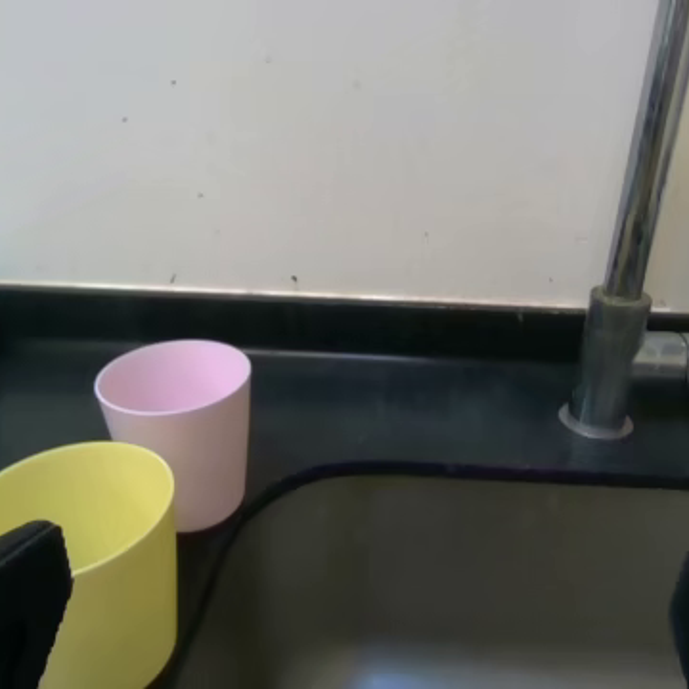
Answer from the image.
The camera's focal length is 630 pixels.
end effector lateral offset to the pink cup near <171, 389> (meters) = left by 0.117
L/R of the faucet w.r.t. gripper = right
lateral gap to the yellow cup near <94, 487> (meters) = left by 0.121
